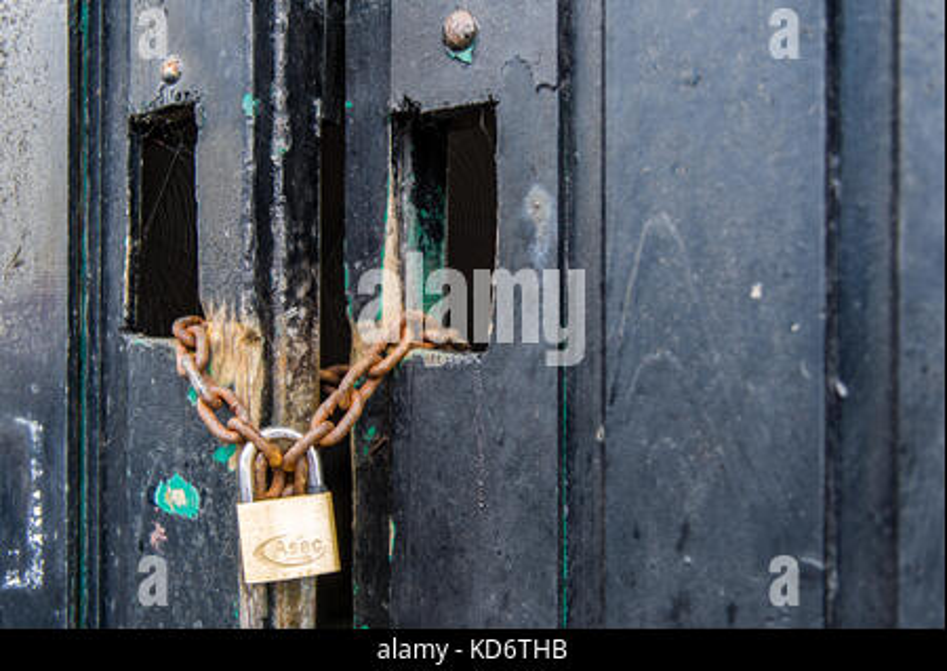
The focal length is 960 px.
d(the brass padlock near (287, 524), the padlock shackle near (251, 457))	3.4 centimeters.
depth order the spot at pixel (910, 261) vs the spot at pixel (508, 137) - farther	The spot at pixel (508, 137).
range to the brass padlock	41.4 centimeters.
